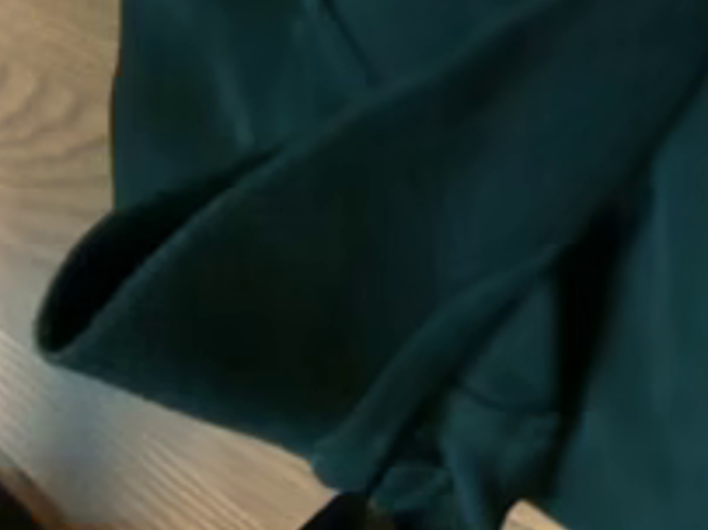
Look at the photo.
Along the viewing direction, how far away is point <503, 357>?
Roughly 0.208 metres.
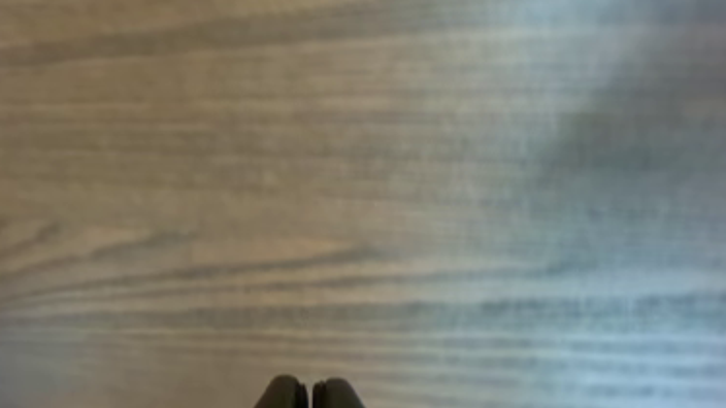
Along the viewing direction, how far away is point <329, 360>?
Roughly 0.274 metres.
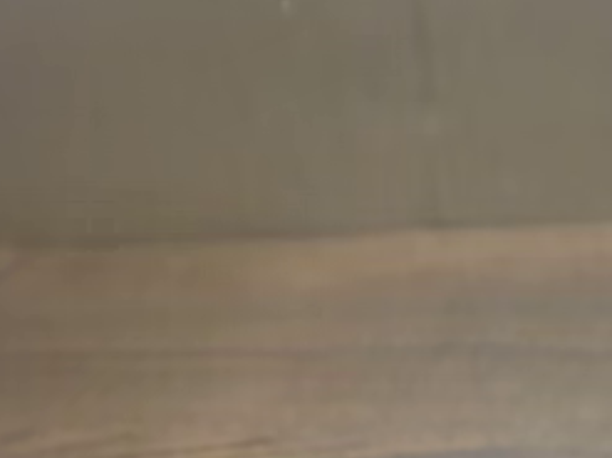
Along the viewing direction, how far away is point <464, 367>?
Roughly 0.558 metres.
